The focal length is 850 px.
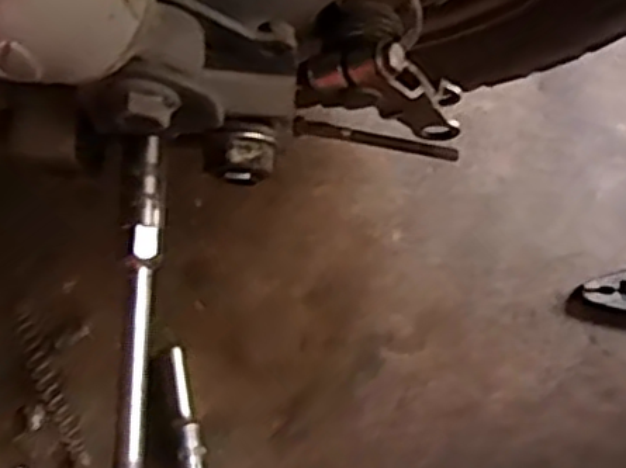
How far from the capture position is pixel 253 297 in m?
0.54

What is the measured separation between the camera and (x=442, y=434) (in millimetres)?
506

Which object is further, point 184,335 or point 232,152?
point 184,335

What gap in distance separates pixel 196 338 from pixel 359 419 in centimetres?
11.1

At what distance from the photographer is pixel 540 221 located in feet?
1.75

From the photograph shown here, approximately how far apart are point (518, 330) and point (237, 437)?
0.18 metres

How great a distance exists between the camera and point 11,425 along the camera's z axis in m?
0.53

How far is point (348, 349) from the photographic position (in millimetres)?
527

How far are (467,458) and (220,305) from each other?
17.6cm

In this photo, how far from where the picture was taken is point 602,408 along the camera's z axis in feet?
1.64

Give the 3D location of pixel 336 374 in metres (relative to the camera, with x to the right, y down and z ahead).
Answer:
(0.015, 0.086, 0.524)

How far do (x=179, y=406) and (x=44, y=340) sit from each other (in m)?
0.09

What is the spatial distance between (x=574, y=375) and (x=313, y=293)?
0.553ft

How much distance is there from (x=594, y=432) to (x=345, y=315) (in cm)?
16.5

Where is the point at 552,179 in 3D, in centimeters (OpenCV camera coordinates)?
(15.5, -3.5, 53.8)

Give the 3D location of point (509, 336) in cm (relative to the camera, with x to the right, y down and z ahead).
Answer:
(12.2, 6.4, 52.1)

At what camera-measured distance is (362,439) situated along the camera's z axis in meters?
0.51

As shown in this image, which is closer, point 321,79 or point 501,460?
point 321,79

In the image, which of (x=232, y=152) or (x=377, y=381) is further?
(x=377, y=381)

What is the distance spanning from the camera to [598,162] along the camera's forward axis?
1.785 ft

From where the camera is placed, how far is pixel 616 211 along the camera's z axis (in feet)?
1.75
